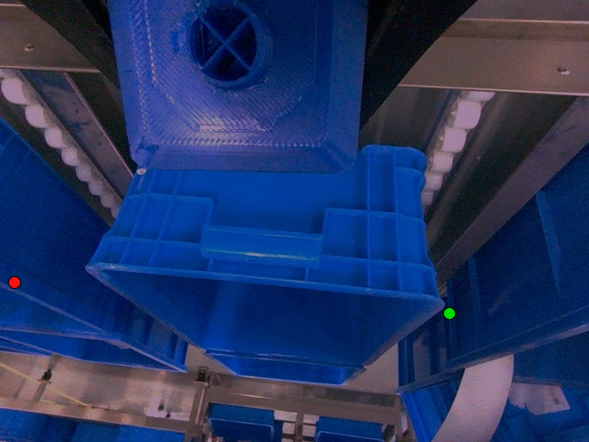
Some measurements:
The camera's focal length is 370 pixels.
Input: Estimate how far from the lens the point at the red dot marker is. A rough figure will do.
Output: Somewhere near 44 cm.
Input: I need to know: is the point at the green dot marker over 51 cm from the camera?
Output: Yes.
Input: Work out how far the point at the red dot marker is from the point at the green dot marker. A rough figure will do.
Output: My estimate is 65 cm.
